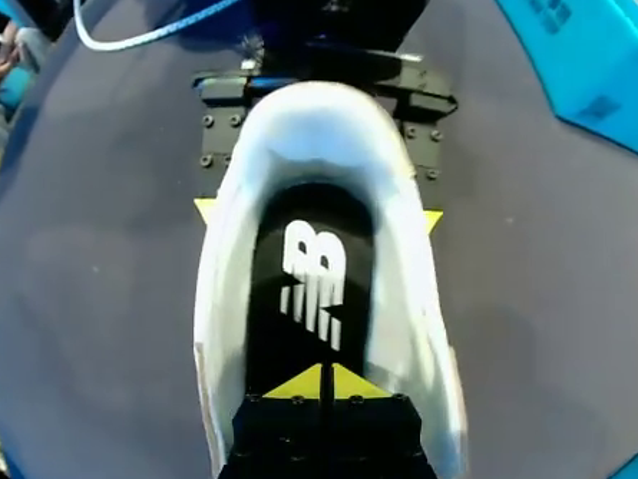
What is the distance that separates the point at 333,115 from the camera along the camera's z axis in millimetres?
76

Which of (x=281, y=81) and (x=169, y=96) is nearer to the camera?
(x=281, y=81)

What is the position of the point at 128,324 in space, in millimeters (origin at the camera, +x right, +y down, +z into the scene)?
(-132, 57, 173)

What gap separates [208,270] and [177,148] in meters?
0.15

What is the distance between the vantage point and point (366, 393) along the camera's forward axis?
0.09m

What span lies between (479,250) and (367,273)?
0.328ft

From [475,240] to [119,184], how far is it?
0.27 m

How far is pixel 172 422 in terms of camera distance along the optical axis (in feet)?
0.52

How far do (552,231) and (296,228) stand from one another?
206mm

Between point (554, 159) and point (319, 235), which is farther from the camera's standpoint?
point (554, 159)

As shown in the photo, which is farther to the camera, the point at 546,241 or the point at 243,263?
the point at 546,241

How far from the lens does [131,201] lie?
19.2 cm

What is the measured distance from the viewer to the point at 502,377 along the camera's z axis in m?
0.17

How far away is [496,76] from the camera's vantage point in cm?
22.5

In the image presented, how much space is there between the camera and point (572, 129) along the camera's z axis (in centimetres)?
21.7

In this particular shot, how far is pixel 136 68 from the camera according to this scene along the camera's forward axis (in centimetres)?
22.2

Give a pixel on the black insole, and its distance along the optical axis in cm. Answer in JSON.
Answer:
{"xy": [316, 240], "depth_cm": 14.3}

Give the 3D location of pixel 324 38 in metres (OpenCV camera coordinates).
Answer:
(0.002, -0.093, 0.116)
